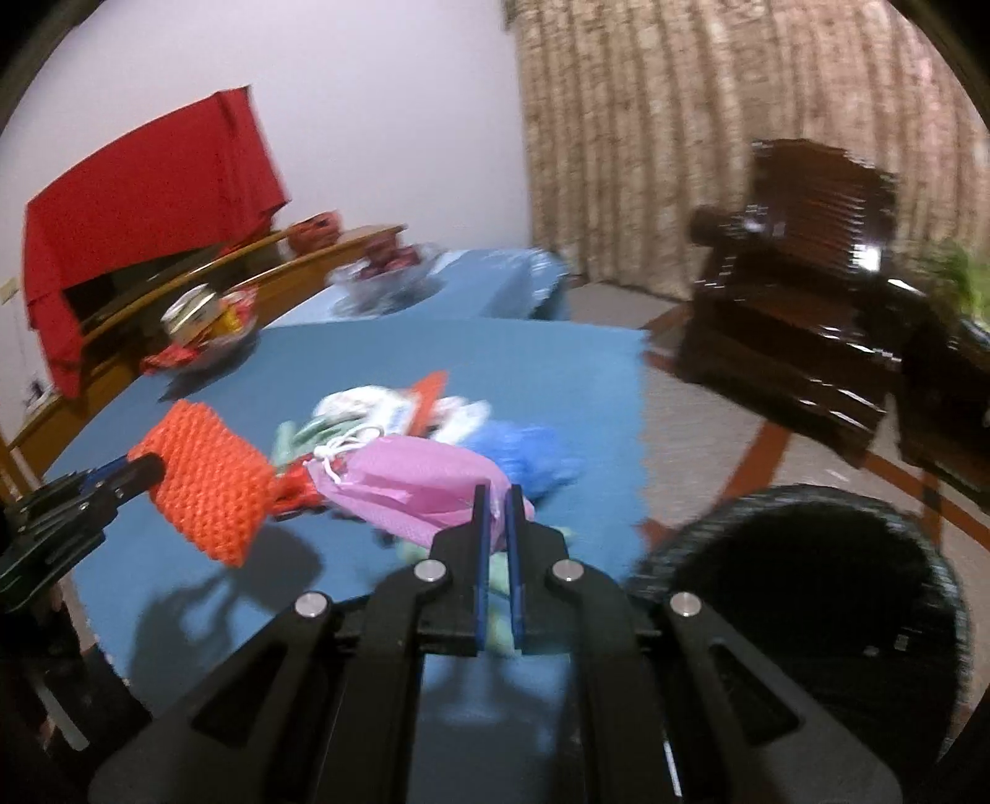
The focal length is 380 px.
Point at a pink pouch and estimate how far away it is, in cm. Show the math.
Location: (421, 489)
Opposite edges: (400, 538), (415, 438)
Span in pixels = √((415 − 400)² + (538 − 438)²) = 101 px
Physical span ≈ 3.9 cm
Distance = focal length × physical span / span in pixels = 380 × 3.9 / 101 = 14.7 cm
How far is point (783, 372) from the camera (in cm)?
93.0
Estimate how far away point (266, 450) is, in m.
0.41
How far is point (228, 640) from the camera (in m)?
0.20
